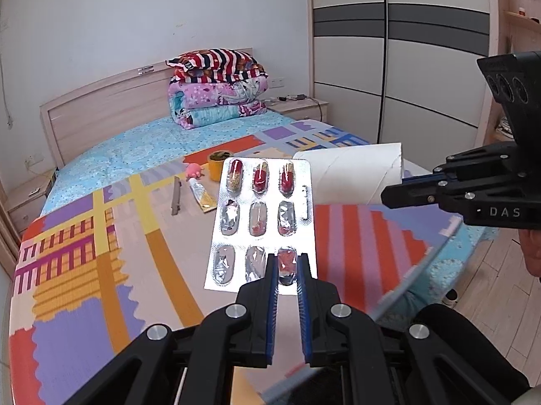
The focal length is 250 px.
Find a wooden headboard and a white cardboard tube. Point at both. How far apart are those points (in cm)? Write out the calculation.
Wooden headboard: pixel (77, 120), depth: about 133.6 cm
White cardboard tube: pixel (351, 174), depth: about 19.8 cm
Difference across the image: about 169.2 cm
Depth difference = 133.6 - 19.8 = 113.8 cm
Distance = sqrt(difference across the image^2 + depth difference^2) = sqrt(169.2^2 + 113.8^2) = 203.9 cm
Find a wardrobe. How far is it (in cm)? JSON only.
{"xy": [399, 8], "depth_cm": 134.4}
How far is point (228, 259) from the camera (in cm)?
13.5
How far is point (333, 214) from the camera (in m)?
0.368
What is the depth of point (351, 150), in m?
0.208
